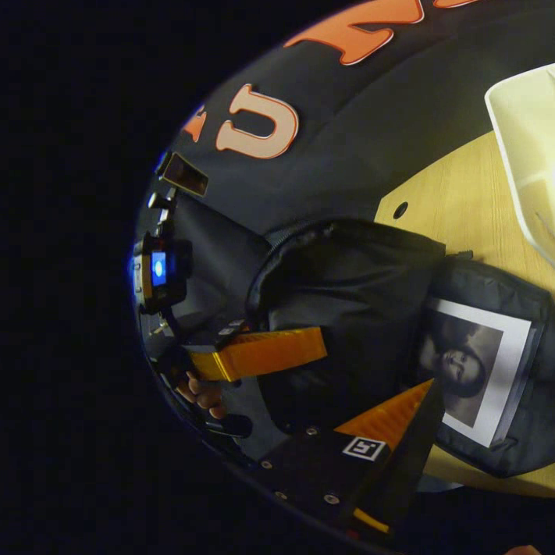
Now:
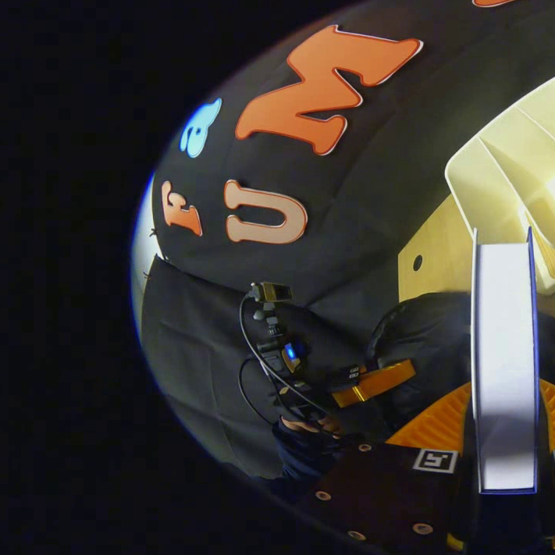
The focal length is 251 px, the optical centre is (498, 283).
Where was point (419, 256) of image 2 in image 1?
[405, 203]
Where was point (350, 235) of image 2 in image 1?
[336, 163]
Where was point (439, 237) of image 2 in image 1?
[436, 186]
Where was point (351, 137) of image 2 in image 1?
[387, 53]
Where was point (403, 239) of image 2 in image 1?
[393, 182]
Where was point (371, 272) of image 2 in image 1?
[346, 214]
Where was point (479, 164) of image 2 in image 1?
[535, 96]
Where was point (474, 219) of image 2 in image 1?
[511, 149]
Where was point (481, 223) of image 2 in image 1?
[517, 158]
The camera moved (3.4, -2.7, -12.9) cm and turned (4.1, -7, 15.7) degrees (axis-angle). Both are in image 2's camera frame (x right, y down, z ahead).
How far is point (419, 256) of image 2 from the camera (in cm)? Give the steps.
Match in image 1: (405, 203)
Lens distortion: too large to triangulate
Depth by eye ≈ 74.5 cm
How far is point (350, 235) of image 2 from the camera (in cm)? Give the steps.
Match in image 1: (336, 163)
Lens distortion: too large to triangulate
Depth by eye ≈ 69.2 cm
